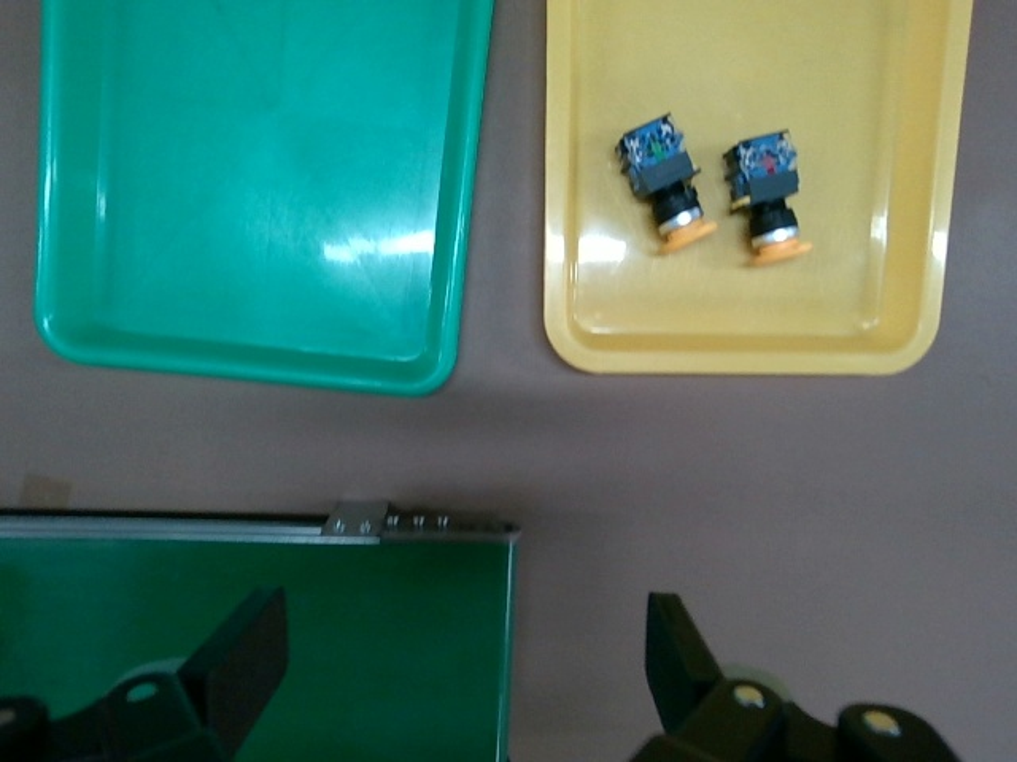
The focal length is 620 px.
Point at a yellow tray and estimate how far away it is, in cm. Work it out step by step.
Location: (860, 75)
Edges: (547, 184), (951, 187)
Size in the image = √((951 - 547)² + (187 - 184)²) = 404 px
Physical size ≈ 26.1 cm
Depth = focal length × physical size / size in the image = 620 × 26.1 / 404 = 40.1 cm
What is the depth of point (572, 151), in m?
0.387
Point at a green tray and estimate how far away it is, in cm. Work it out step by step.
Location: (256, 162)
Edges: (41, 188), (471, 198)
Size in the image = √((471 - 41)² + (198 - 188)²) = 430 px
Physical size ≈ 25.0 cm
Depth = focal length × physical size / size in the image = 620 × 25.0 / 430 = 36.0 cm
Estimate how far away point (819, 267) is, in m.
0.420
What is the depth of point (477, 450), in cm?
41.7
